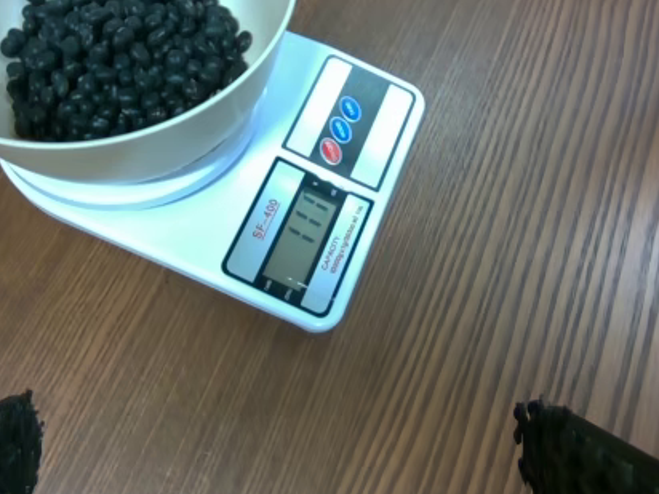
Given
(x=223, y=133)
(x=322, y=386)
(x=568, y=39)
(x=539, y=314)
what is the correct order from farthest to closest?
(x=568, y=39) > (x=539, y=314) > (x=322, y=386) > (x=223, y=133)

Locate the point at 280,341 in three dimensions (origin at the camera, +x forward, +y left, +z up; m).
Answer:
(0.259, 0.025, -0.047)

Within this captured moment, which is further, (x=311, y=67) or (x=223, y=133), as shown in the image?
(x=311, y=67)

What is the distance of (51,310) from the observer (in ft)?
0.822

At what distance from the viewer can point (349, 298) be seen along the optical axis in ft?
0.886

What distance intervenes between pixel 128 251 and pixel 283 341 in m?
0.094

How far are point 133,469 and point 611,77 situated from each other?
1.164 feet

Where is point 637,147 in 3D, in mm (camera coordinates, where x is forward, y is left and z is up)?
(320, -183, 59)

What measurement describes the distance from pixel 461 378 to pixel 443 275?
0.053m

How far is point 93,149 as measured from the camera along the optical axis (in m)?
0.170

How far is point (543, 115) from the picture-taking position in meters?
0.321

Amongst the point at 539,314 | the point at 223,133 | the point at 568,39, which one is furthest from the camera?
the point at 568,39

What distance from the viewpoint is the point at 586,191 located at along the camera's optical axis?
30.7 centimetres

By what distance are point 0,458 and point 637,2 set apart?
43.2 centimetres

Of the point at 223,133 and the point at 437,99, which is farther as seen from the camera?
the point at 437,99

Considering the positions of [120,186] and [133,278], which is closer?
[120,186]

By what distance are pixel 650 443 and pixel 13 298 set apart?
32.3 centimetres

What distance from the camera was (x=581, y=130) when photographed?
12.63 inches

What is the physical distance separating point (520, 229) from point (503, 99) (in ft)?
0.278

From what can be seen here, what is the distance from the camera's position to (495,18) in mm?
344

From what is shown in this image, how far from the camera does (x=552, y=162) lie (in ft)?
1.019

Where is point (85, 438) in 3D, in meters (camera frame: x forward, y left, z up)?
(0.233, 0.113, -0.089)

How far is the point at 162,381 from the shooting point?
0.246m
